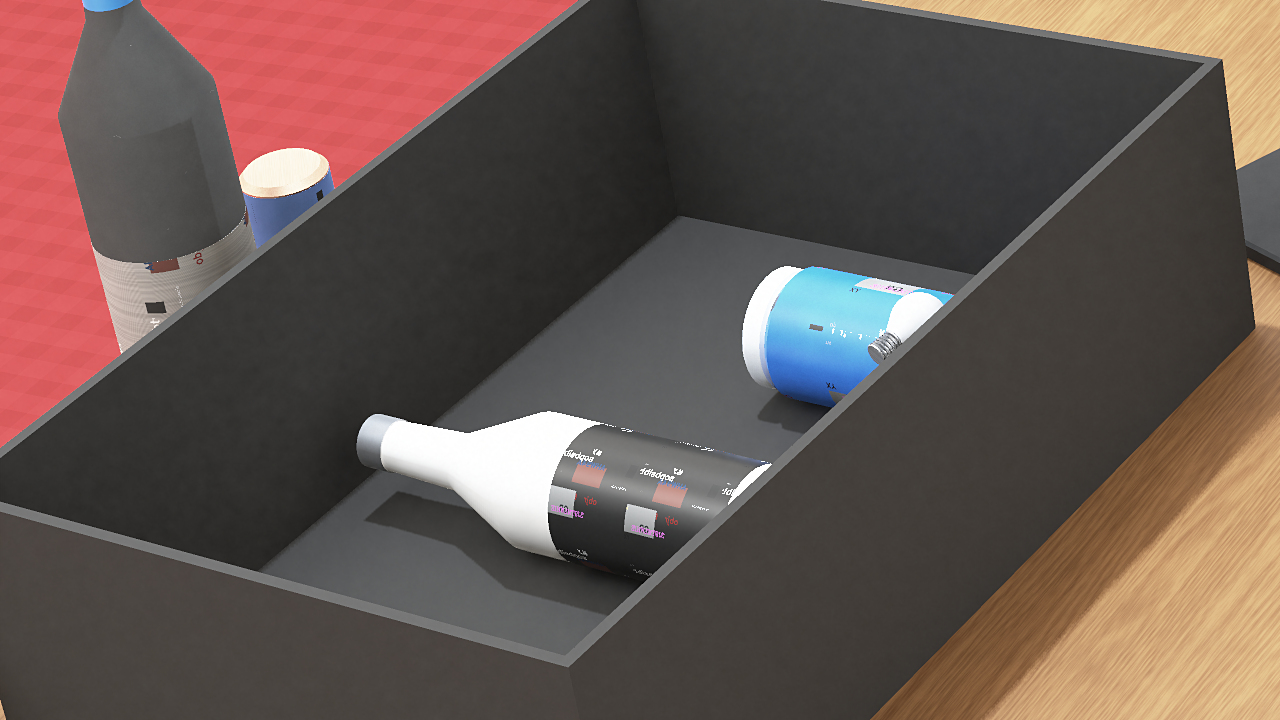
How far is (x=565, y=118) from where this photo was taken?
2.701 meters

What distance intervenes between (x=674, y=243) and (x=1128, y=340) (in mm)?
390

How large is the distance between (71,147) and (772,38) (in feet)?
1.376

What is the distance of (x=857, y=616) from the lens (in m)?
2.309

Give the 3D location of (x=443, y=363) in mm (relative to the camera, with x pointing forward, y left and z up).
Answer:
(2650, 112, -2)

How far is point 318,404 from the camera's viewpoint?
2566 mm

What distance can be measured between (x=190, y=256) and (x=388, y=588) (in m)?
0.215

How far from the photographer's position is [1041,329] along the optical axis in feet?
7.882

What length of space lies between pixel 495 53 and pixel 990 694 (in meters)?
2.782

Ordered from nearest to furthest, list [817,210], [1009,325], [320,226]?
[1009,325]
[320,226]
[817,210]

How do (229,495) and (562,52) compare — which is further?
(562,52)

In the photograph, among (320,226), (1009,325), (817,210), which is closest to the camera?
(1009,325)

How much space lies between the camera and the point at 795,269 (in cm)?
259.0

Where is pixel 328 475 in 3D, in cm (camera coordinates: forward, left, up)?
(258.4, 17.3, -6.4)

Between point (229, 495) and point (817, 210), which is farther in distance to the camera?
point (817, 210)

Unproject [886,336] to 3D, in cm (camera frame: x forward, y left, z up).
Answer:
(247.9, -13.1, 1.2)

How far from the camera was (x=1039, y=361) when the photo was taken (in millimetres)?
2407

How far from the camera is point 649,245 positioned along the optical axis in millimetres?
2784

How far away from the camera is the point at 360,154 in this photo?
16.094ft

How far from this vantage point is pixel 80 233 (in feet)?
15.954

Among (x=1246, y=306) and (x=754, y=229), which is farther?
(x=754, y=229)

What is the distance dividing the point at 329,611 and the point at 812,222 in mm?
629

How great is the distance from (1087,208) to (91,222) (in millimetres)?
551
